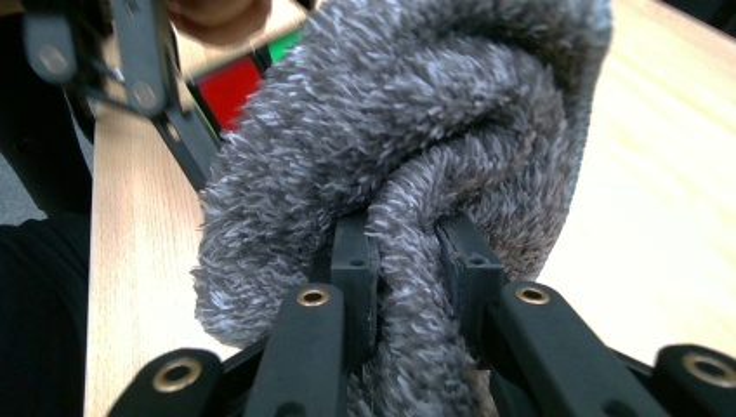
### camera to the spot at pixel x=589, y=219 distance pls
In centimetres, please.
23.0 cm

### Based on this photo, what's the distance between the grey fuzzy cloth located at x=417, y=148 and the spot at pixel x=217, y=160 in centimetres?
4.3 cm

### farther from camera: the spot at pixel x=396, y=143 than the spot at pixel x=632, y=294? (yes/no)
No

